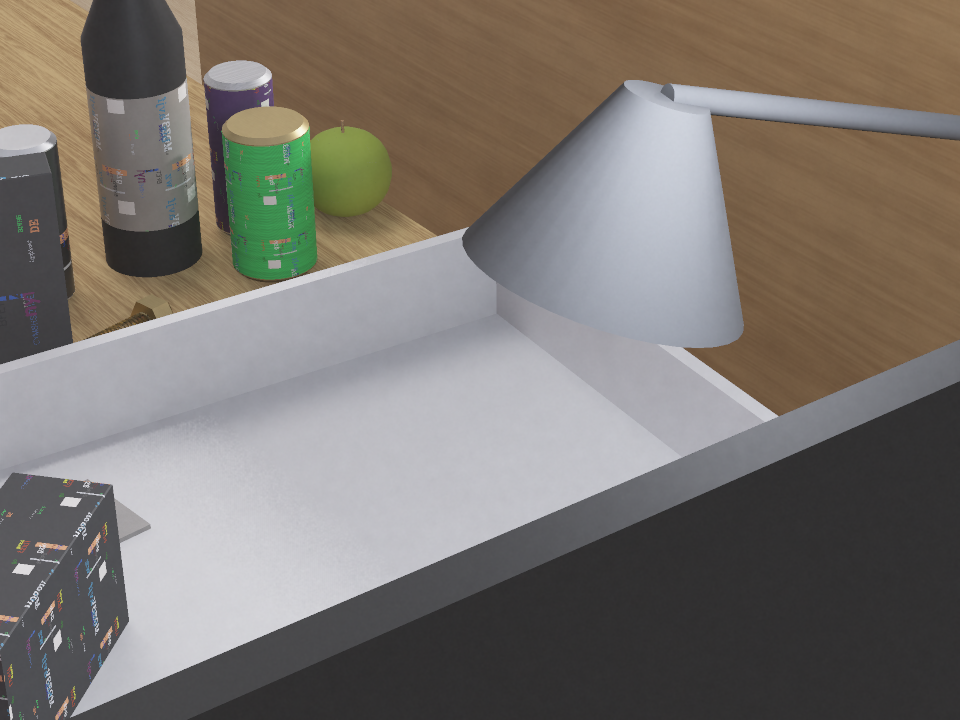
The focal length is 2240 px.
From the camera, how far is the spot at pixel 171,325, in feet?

5.0 ft.

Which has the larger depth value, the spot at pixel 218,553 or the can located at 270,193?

The can located at 270,193.

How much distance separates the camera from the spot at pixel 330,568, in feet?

4.6 ft.

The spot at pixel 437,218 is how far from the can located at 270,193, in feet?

2.6 ft.

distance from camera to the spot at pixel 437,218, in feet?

8.1 ft.

